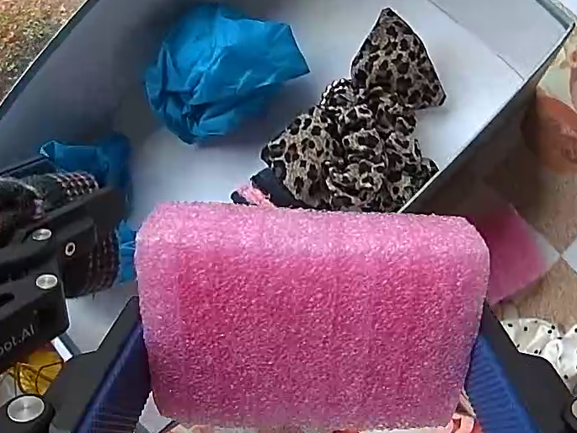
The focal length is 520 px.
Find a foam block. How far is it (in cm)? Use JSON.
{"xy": [275, 318], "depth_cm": 9.7}
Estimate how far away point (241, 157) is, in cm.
33.2
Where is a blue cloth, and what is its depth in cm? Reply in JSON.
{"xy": [218, 66], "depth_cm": 28.7}
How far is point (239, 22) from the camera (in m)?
0.294
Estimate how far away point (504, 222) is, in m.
0.272
